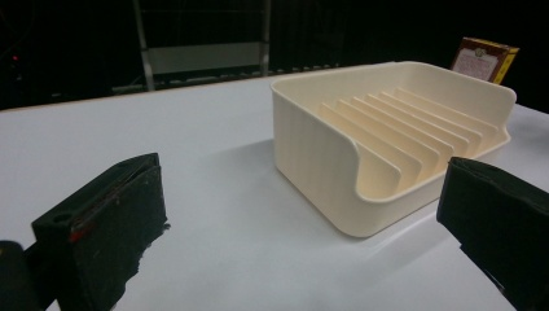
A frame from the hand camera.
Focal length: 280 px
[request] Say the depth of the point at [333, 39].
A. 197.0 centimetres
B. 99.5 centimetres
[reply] A. 197.0 centimetres
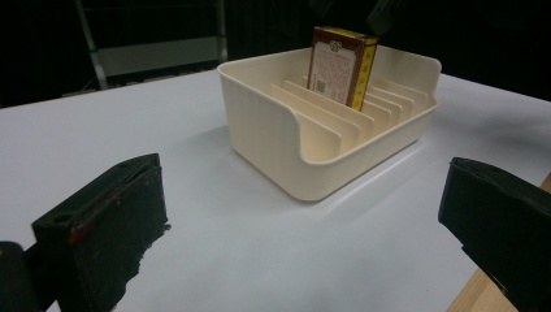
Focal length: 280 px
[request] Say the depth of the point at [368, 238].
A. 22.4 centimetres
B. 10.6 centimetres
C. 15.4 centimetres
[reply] A. 22.4 centimetres
